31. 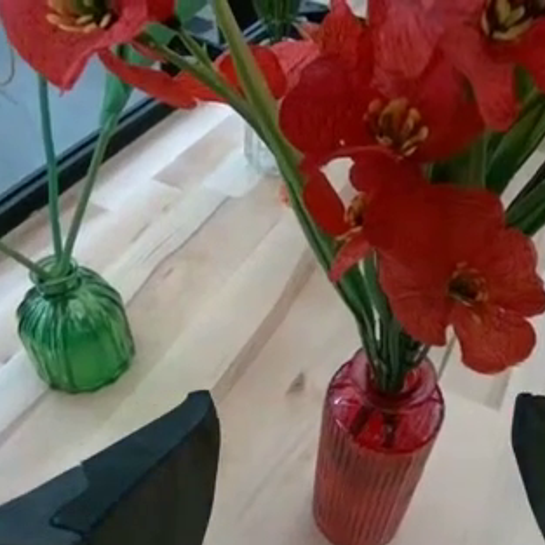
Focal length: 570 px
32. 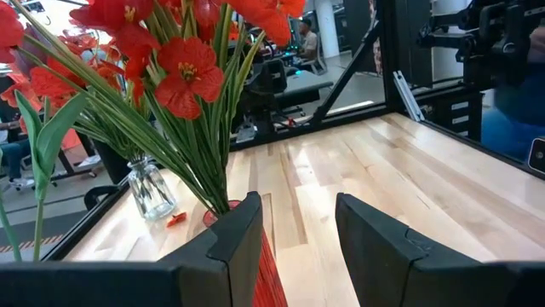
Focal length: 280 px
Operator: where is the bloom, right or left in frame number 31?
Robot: Right.
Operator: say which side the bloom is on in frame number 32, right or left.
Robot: Left.
